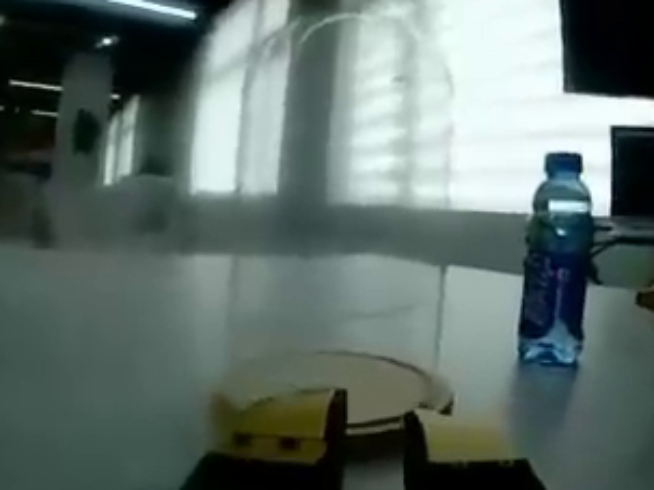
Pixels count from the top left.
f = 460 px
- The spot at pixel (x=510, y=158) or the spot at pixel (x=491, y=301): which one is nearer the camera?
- The spot at pixel (x=491, y=301)
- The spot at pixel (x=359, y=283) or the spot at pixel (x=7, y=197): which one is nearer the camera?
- The spot at pixel (x=359, y=283)
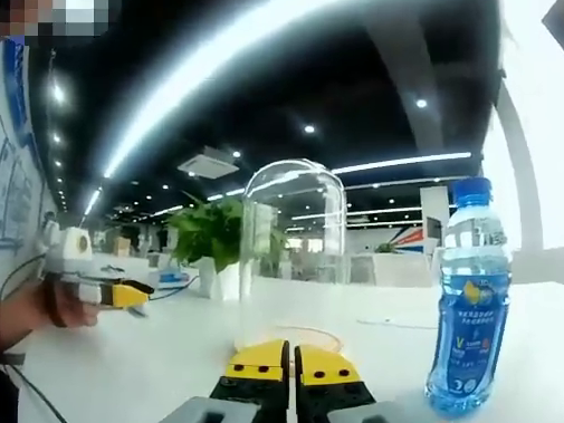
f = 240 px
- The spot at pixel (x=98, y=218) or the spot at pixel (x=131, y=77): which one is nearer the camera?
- The spot at pixel (x=131, y=77)
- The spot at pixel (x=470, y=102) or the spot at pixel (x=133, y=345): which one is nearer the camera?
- The spot at pixel (x=133, y=345)
